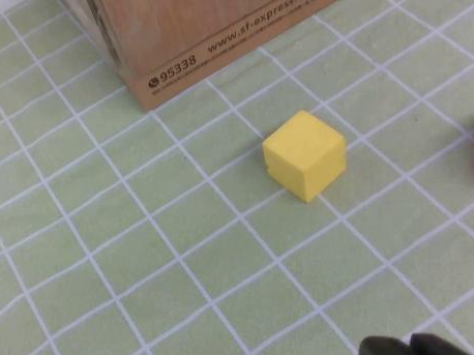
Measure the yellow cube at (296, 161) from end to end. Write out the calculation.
True size ≈ 4.9 cm
Edge pixels: (276, 180), (333, 129)
Size in pixels = √((333 − 276)² + (180 − 129)²) = 76 px
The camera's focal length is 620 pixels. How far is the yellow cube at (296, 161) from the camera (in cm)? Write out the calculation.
Depth = focal length × true size / size in pixels = 620 × 4.9 / 76 = 40.0 cm
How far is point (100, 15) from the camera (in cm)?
39.6
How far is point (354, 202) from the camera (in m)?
0.396
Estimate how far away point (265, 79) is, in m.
0.467
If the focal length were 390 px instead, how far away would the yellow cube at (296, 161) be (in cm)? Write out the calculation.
Depth = focal length × true size / size in pixels = 390 × 4.9 / 76 = 25.1 cm
